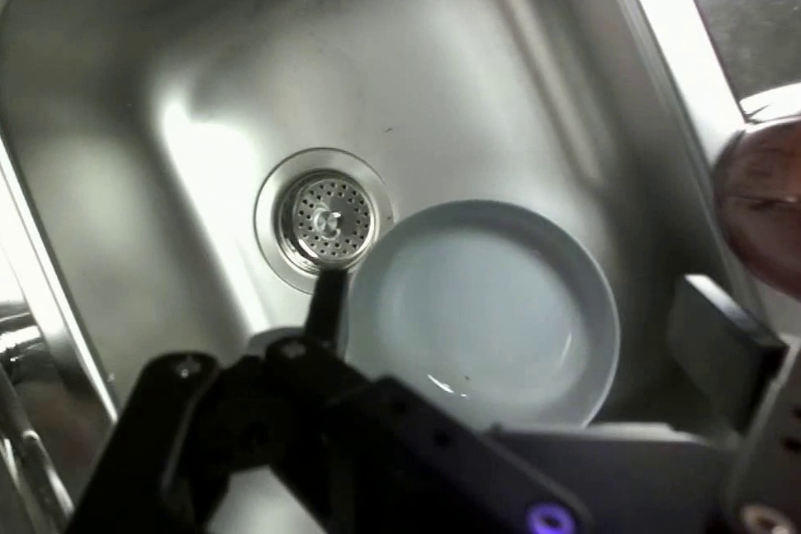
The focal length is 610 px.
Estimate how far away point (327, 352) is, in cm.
11.5
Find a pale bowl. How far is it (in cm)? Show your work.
Position in the image: (483, 312)
Opposite edges: (372, 254), (616, 371)
Size in the image = √((616 − 372)² + (371 − 254)²) = 271 px
Real size ≈ 17.8 cm
Depth = focal length × real size / size in the image = 610 × 17.8 / 271 = 40.1 cm
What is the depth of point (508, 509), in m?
0.07
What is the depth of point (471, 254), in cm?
43.0
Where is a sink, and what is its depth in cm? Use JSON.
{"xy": [446, 79], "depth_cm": 44.3}
